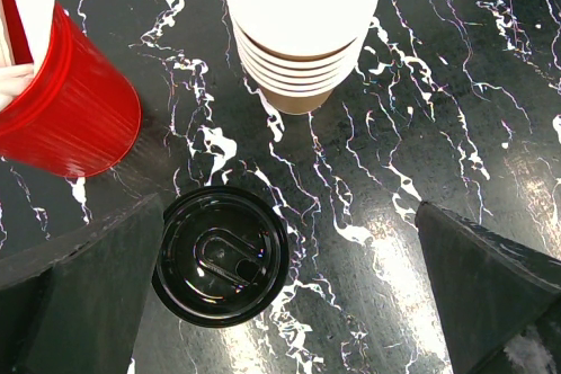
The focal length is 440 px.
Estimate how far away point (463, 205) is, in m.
0.382
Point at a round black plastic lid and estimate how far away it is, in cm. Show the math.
Pixel: (222, 265)
Opposite edges: (211, 326), (236, 188)
Span in pixels = sqrt((236 - 211)^2 + (326 - 188)^2) = 140 px
Physical span ≈ 8.7 cm
Distance = focal length * physical span / span in pixels = 440 * 8.7 / 140 = 27.3 cm
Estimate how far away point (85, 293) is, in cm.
9.3
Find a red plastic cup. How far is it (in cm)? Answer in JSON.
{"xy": [72, 124], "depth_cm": 28.9}
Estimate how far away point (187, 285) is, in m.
0.280
